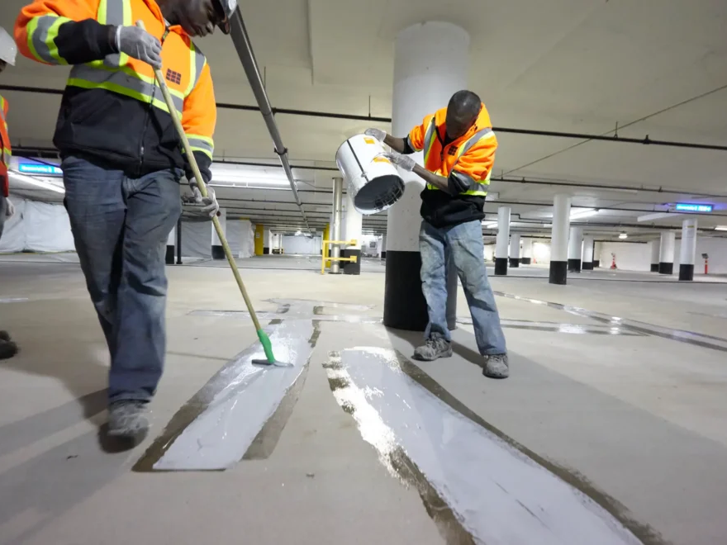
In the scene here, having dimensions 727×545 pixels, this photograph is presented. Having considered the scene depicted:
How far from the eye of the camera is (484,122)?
2025 mm

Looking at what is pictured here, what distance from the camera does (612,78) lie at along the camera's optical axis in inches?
173

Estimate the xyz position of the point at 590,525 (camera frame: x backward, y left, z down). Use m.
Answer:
(-0.84, -0.51, 0.57)

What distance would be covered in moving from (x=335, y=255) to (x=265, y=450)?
9.52 m

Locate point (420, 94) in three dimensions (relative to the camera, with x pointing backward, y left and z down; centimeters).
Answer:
(-284, -44, -135)

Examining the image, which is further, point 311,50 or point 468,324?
point 311,50

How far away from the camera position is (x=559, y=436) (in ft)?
4.11

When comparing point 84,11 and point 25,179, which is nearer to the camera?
point 84,11

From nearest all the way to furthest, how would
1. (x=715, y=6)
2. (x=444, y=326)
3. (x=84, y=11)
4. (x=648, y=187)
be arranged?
1. (x=84, y=11)
2. (x=444, y=326)
3. (x=715, y=6)
4. (x=648, y=187)

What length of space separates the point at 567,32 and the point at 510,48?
495 millimetres

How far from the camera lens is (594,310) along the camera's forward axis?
4593 millimetres

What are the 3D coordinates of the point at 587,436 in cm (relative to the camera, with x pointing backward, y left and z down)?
(-126, -76, 55)

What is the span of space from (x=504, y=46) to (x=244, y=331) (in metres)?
3.55

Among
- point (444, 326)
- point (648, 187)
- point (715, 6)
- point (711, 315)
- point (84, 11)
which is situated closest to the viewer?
point (84, 11)

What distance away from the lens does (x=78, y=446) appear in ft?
3.60

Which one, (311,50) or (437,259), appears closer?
(437,259)

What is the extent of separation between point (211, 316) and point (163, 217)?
218 centimetres

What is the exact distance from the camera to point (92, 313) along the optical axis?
3.19m

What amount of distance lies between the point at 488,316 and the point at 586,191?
34.0 ft

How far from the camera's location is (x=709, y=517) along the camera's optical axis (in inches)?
34.7

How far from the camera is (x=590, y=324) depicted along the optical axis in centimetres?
357

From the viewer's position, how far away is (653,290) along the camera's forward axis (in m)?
8.24

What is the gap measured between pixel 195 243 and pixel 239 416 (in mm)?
21623
